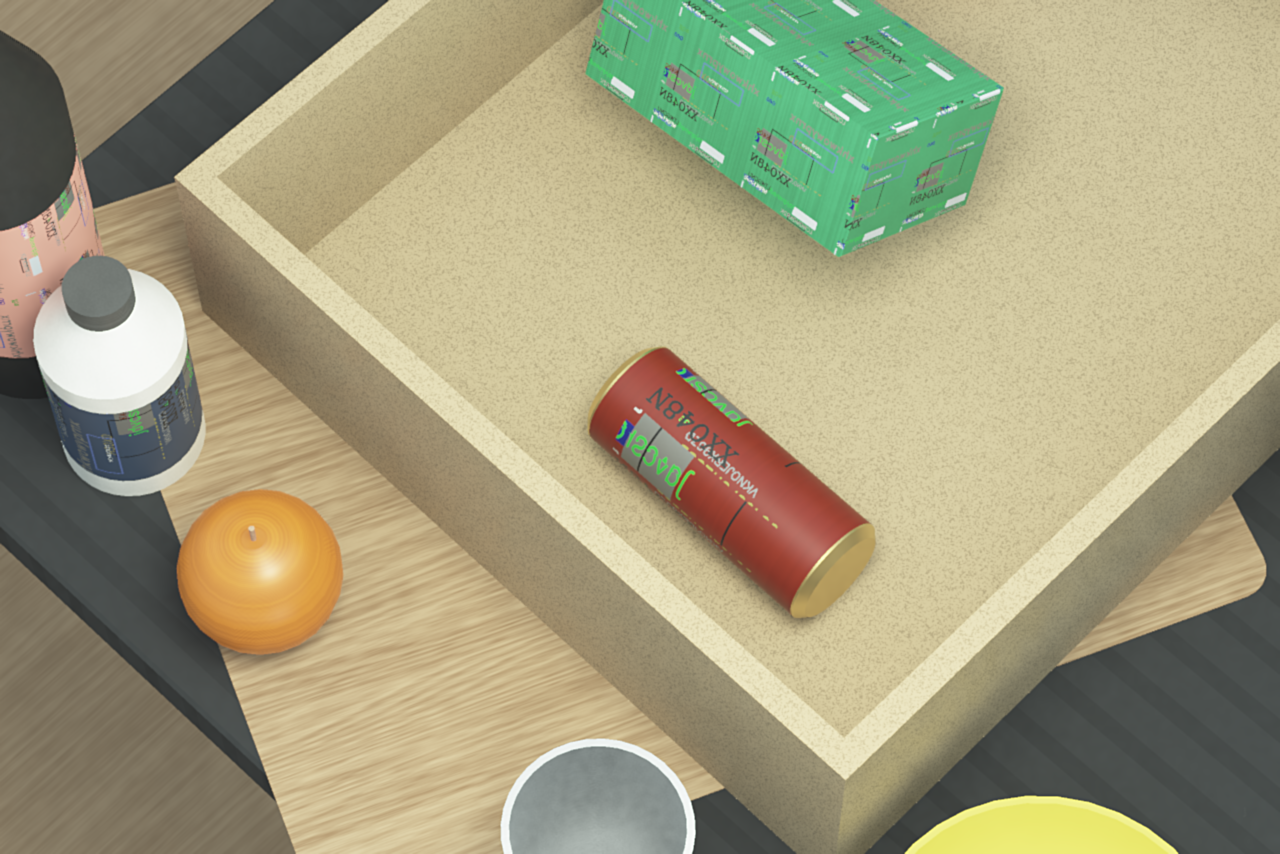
**Tell me how far into the scene the box at (806, 106) sits, measured from the camera. Measure in meters. Return JSON.**
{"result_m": 1.65}

**If I'm looking through this camera, how far away is the can at (731, 481), in meters? Return JSON.**
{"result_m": 1.66}

**how far away is the point at (1026, 193) from the camera in this shot
Measure in meters. Return JSON.**
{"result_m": 1.78}

**Where along the depth axis is the bottle at (120, 378), counting from the camera, in meters? Return JSON.**
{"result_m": 1.63}

**Estimate the distance that separates the box at (806, 106) and the can at (731, 481). Measure in meters. Return JSON.**
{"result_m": 0.17}

**depth of the point at (238, 422)
Measure in meters. Return JSON.**
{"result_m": 1.73}

